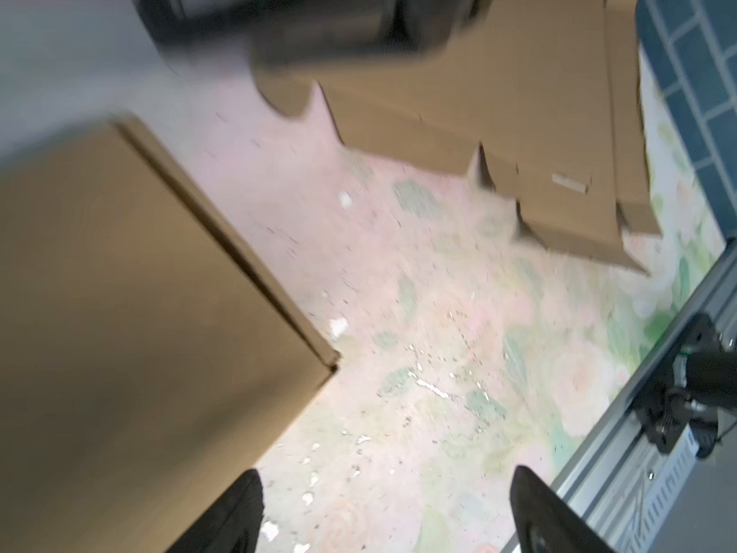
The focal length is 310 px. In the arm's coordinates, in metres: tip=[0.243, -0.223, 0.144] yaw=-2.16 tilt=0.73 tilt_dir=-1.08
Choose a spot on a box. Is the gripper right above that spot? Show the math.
Box: pixel (97, 312)
Going straight down, the gripper lands at: (304, 410)
Error right in the image ≈ -0.102 m
Error up in the image ≈ 0.053 m
Image right, in the arm's axes = (cos(yaw), sin(yaw)) = (cos(-2.16), sin(-2.16)) = (-0.556, -0.831)
Image up, in the arm's axes = (-sin(yaw), cos(yaw)) = (0.831, -0.556)
Move = error right × image right + error up × image up = -0.102 × (-0.556, -0.831) + 0.053 × (0.831, -0.556) = (0.101, 0.055) m
Goal = tip + move = (0.243, -0.223) + (0.101, 0.055) = (0.344, -0.168) m
Length of the move = √(0.101² + 0.055²) = 0.115 m
Lined up (within 0.02 m)? 0.115 ≥ 0.02, so no
